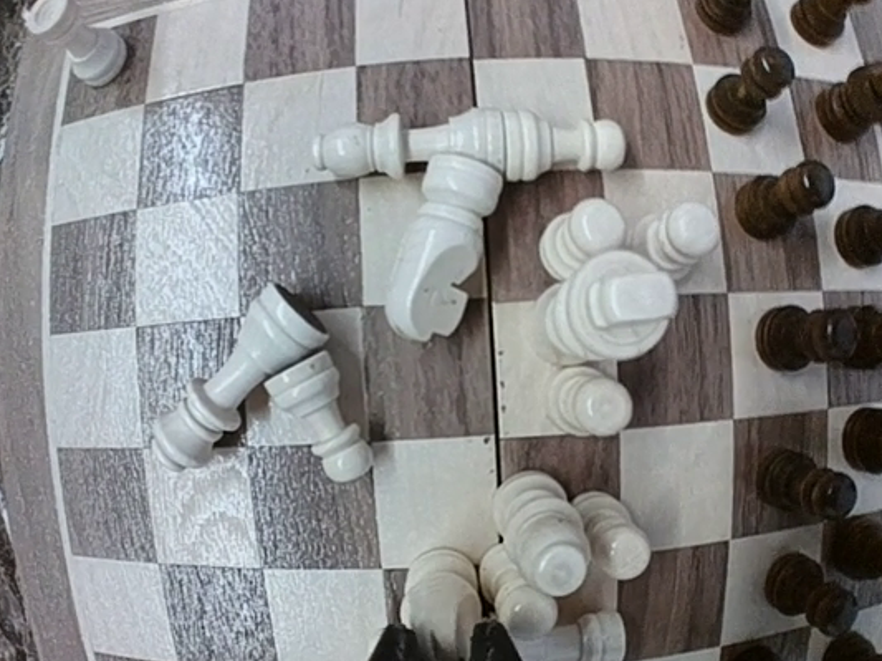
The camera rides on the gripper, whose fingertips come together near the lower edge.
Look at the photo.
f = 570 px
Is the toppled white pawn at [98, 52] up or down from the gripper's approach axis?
up
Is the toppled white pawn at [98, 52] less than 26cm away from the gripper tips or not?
yep
